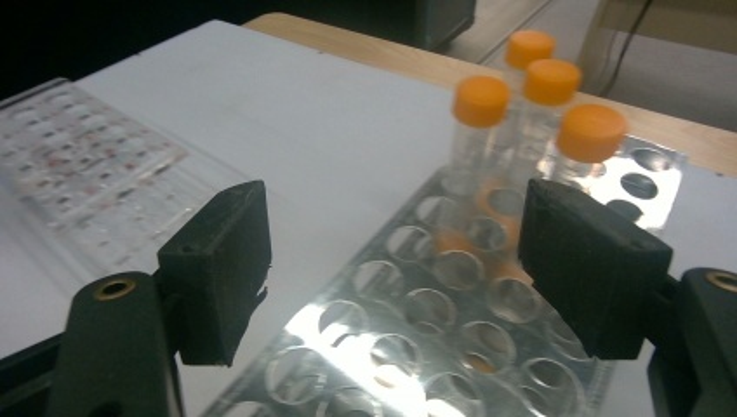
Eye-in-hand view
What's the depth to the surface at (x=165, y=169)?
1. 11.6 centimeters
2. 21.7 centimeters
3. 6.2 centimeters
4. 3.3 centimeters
2
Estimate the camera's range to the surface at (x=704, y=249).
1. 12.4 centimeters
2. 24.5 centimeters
2
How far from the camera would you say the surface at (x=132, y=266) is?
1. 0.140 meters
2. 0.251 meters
2
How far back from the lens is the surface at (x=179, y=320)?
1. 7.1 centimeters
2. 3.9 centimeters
1
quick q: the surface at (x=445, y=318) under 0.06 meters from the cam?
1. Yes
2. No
2
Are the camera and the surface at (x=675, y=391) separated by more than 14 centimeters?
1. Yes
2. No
2
